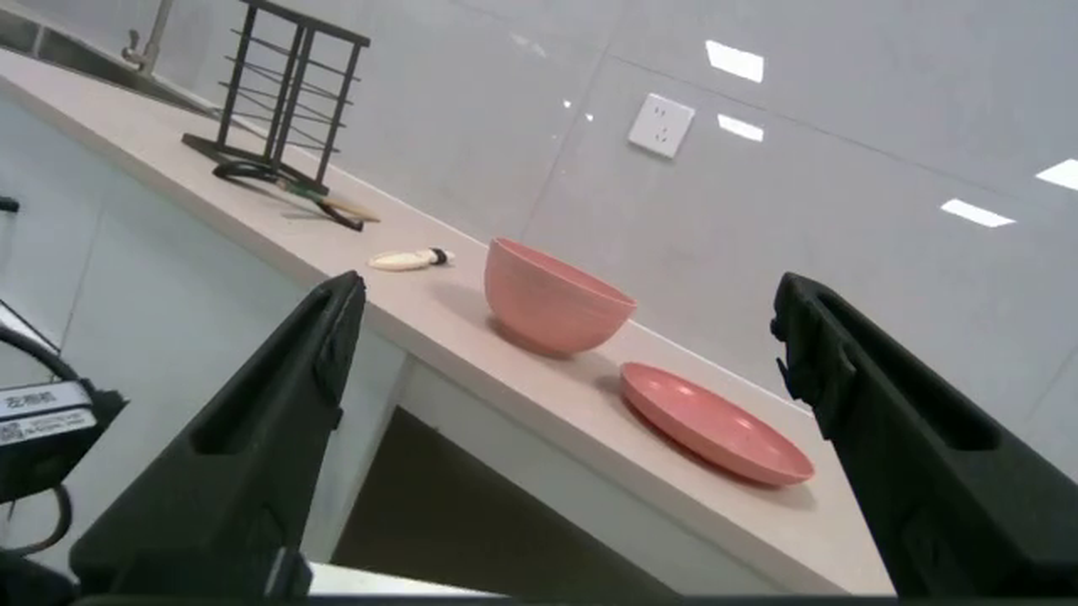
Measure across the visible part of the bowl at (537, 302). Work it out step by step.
Actual size ≈ 11.8 cm
Edge pixels: (485, 277), (608, 336)
Size in pixels = sqrt((608 - 485)^2 + (336 - 277)^2) = 136 px
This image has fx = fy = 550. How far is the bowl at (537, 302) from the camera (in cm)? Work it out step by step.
Depth = focal length * actual size / size in pixels = 550 * 11.8 / 136 = 47.7 cm
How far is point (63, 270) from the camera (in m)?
0.583
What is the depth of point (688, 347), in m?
0.904
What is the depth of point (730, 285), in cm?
86.9
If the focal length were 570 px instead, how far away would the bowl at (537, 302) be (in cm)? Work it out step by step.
Depth = focal length * actual size / size in pixels = 570 * 11.8 / 136 = 49.5 cm
